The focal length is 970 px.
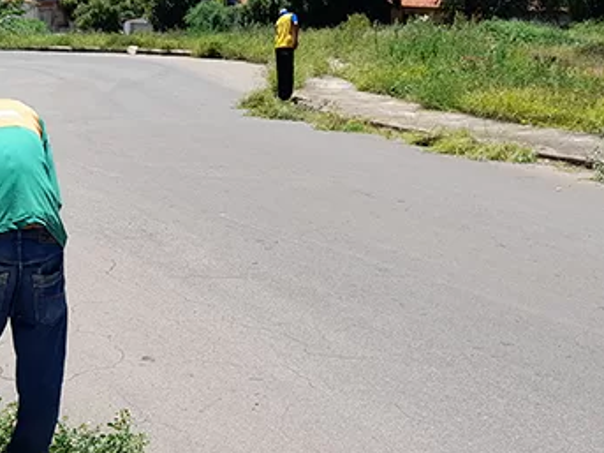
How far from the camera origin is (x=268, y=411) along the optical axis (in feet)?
15.3

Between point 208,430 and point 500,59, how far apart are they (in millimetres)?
15016

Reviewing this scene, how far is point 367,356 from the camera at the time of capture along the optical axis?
17.7 ft

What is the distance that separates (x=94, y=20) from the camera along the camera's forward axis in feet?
203

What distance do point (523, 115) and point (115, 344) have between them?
9.71m

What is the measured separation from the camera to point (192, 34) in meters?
39.2

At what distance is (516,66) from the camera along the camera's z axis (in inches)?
688

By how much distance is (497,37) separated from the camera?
25939mm

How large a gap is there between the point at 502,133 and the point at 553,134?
656 millimetres

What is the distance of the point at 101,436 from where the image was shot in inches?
161

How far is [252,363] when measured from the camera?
525 cm

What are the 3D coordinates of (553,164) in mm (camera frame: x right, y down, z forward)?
(2918, -713, 11483)

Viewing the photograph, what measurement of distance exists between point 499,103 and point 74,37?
26.1 m

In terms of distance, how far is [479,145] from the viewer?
12.2 metres

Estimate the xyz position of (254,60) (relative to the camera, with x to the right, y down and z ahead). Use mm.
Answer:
(-1448, -4983, 29331)

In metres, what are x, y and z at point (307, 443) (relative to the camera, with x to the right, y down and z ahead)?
(0.02, 0.98, 4.35)

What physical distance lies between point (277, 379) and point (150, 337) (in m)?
0.95
